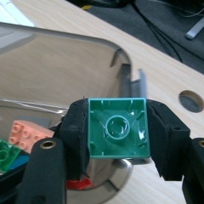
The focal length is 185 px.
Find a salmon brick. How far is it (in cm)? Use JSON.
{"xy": [29, 133], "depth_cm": 23.9}
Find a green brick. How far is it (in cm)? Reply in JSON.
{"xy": [118, 128], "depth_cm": 9.8}
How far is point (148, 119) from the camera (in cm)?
9.4
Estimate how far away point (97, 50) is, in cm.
20.9
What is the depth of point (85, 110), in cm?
9.1
